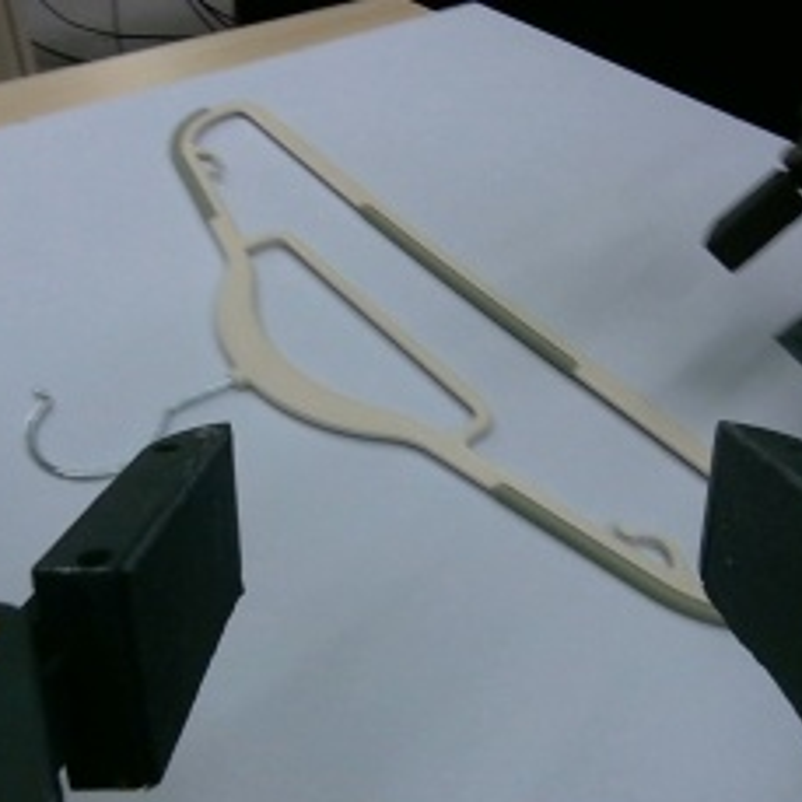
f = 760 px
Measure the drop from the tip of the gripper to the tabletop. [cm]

13.3

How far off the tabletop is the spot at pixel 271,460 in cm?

0.0

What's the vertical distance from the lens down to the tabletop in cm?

22.0

